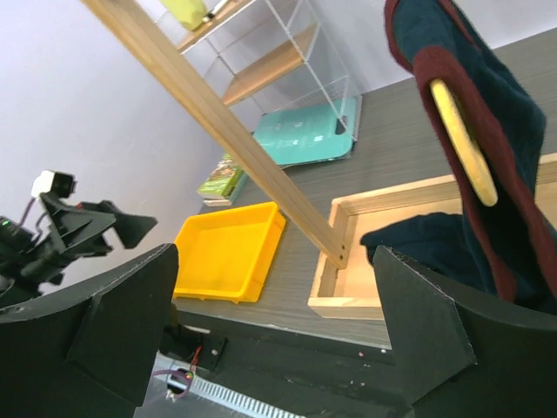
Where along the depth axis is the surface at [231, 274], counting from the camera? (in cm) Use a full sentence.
The depth of the surface at [231, 274] is 84.9 centimeters.
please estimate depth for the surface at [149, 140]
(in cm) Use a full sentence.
The range from the camera to the surface at [149, 140] is 107.9 centimeters.
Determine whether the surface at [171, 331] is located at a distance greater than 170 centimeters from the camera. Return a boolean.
false
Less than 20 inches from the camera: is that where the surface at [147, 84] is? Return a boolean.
false
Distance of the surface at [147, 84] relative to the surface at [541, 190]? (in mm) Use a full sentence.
The surface at [541, 190] and the surface at [147, 84] are 1073 millimeters apart.
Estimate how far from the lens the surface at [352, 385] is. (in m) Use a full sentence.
The surface at [352, 385] sits 0.513 meters from the camera.
